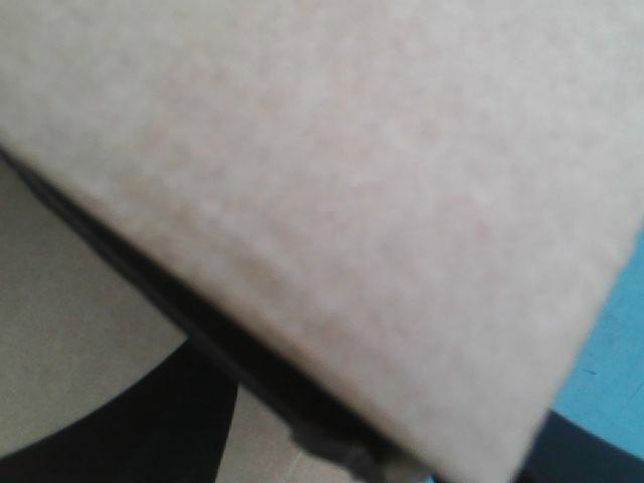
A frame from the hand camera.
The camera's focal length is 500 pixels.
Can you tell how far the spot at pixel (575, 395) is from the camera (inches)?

8.9 in

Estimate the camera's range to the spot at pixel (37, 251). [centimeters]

24.1 cm

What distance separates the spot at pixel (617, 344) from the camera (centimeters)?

23.1 cm

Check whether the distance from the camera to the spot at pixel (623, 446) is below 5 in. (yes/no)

No

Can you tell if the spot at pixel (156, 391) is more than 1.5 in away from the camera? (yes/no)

Yes

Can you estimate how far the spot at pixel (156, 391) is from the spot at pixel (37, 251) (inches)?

7.6 in

